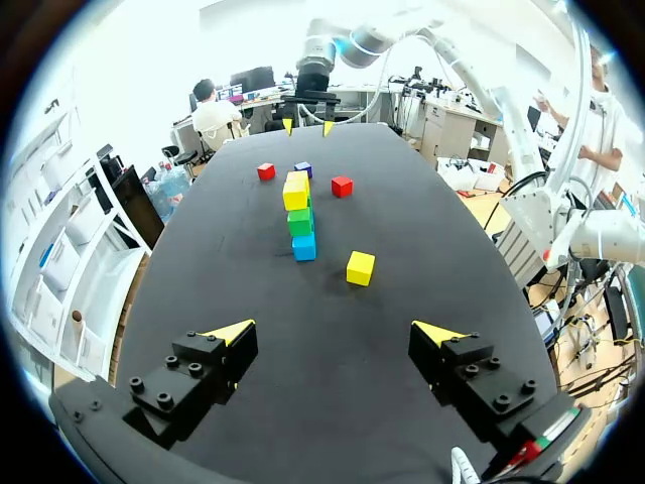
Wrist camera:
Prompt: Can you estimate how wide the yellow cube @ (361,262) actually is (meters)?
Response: 0.034 m

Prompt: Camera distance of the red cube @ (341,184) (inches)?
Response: 15.8 in

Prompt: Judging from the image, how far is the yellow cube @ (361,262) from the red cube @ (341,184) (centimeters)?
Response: 19.2 cm

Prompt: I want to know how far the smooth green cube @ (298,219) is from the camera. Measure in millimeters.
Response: 287 mm

